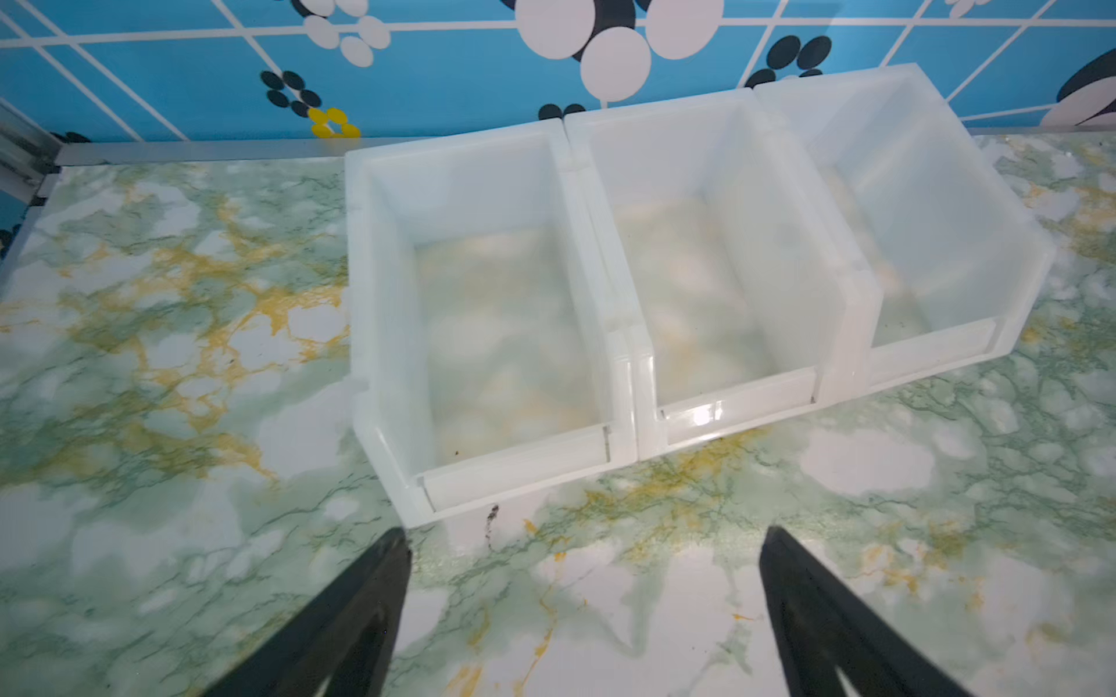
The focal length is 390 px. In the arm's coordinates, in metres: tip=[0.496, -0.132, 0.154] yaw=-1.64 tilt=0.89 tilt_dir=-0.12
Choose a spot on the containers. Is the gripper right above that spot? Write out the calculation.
Containers: at (603, 253)
Where the gripper would land: (564, 529)
Offset right in the image: about 0.017 m
Offset up in the image: about 0.117 m
Image right, in the arm's axes = (cos(yaw), sin(yaw)) = (cos(-1.64), sin(-1.64)) = (-0.069, -0.998)
Image up, in the arm's axes = (-sin(yaw), cos(yaw)) = (0.998, -0.069)
Move = offset right * image right + offset up * image up = 0.017 * (-0.069, -0.998) + 0.117 * (0.998, -0.069) = (0.116, -0.025) m
New position = tip + move = (0.496, -0.132) + (0.116, -0.025) = (0.612, -0.157) m
Distance to move = sqrt(0.116^2 + (-0.025)^2) = 0.119 m
Lined up (within 0.02 m)? 0.119 >= 0.02, so no
